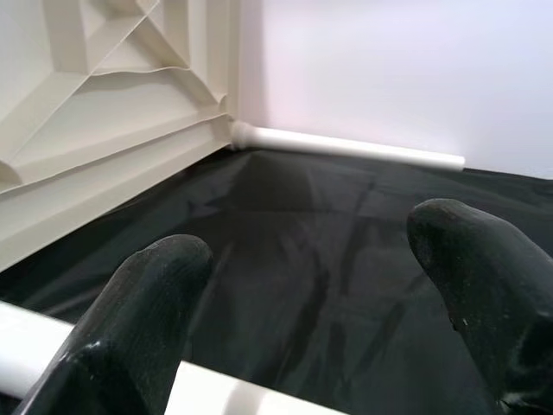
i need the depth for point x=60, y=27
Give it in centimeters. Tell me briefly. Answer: Depth: 24.9 centimetres.
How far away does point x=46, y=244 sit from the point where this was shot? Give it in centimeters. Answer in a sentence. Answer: Point x=46, y=244 sits about 26.8 centimetres away.
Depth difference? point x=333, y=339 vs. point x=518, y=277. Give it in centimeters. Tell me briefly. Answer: Something like 12.8 centimetres.
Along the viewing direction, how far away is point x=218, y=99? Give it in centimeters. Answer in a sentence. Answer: The camera is 52.1 centimetres from point x=218, y=99.
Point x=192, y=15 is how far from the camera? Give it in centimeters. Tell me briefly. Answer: Estimated at 41.1 centimetres.
